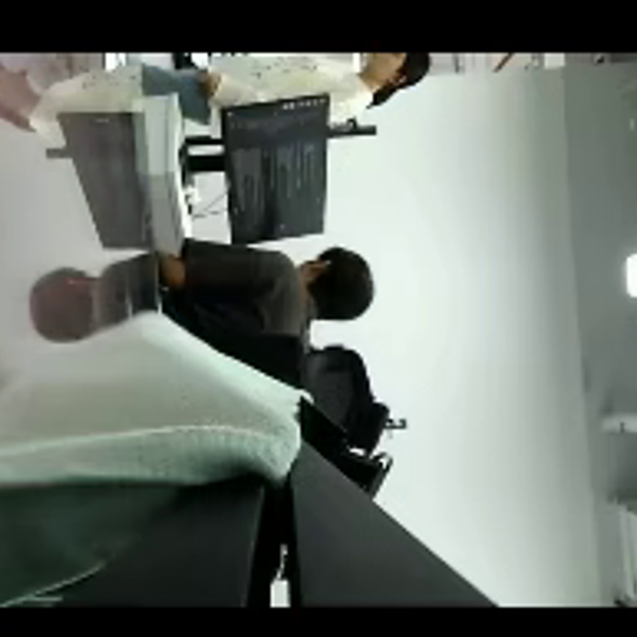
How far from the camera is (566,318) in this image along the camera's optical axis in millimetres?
5153

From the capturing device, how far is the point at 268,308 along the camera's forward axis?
2063 mm

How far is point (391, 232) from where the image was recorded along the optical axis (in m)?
5.02

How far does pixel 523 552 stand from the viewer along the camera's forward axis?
5.14m

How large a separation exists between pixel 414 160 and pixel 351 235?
622 mm

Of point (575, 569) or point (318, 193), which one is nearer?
point (318, 193)

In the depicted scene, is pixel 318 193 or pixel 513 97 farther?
pixel 513 97

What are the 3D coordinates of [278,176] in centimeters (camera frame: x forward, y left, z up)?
(282.1, 14.1, 50.3)

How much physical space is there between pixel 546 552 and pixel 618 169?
2496mm

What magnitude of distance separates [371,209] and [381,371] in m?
1.02

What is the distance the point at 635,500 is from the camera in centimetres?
520.6

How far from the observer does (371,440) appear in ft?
6.08

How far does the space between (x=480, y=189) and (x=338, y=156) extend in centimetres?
92.5

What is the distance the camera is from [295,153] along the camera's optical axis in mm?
2763

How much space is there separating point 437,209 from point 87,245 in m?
4.46

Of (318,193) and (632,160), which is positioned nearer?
(318,193)

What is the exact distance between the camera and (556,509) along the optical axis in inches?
203.28

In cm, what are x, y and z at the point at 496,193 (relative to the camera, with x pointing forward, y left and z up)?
(511.0, -112.5, 79.4)

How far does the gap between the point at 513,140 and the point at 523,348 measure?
1.32m

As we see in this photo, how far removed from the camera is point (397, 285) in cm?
501.9

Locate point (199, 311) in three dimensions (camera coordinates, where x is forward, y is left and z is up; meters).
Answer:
(2.034, 0.306, 0.017)
